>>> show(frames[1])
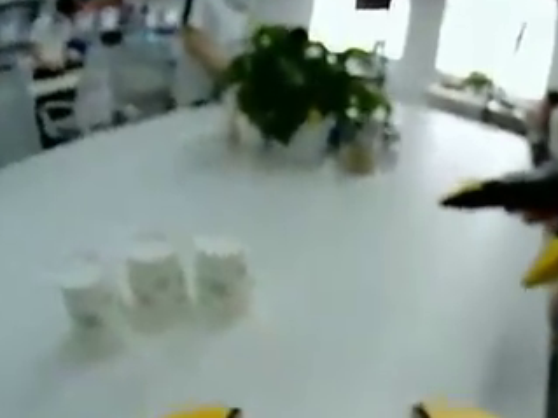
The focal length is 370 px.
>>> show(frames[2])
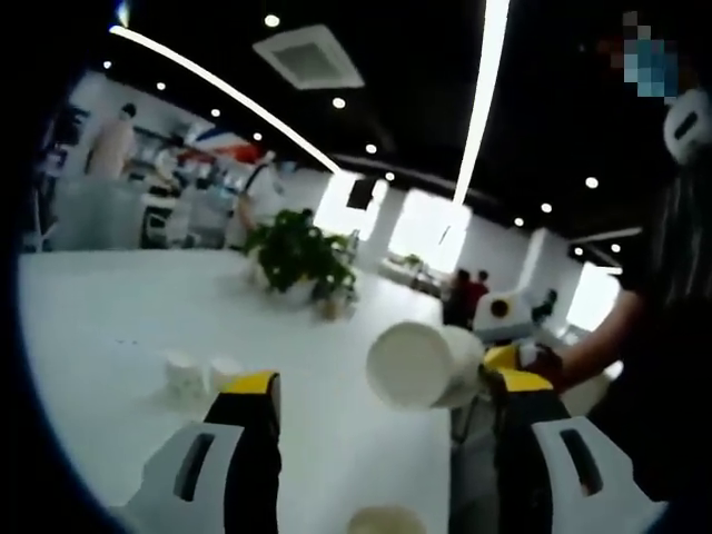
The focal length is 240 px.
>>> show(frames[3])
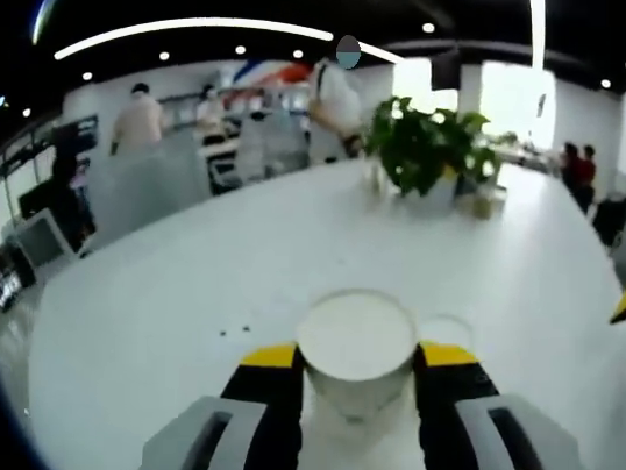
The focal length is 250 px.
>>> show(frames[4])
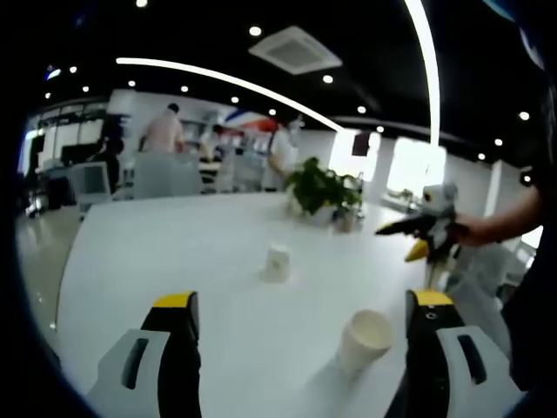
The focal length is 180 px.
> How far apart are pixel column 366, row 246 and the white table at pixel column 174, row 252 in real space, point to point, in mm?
716 millimeters
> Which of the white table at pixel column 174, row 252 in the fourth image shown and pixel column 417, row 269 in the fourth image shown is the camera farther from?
Pixel column 417, row 269 in the fourth image shown
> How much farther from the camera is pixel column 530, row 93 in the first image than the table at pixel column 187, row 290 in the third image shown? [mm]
3531 millimeters
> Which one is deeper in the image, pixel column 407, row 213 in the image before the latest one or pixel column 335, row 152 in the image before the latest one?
Pixel column 335, row 152 in the image before the latest one
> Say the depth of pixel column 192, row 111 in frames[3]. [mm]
3713 millimeters
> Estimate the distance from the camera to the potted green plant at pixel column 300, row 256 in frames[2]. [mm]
662 millimeters
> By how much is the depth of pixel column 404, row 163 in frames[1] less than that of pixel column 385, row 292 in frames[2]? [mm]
611 millimeters
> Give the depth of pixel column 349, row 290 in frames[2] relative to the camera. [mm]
841 millimeters
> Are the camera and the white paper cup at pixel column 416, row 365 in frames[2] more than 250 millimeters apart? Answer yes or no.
No
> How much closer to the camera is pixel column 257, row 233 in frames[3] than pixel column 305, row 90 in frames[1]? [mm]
162 millimeters
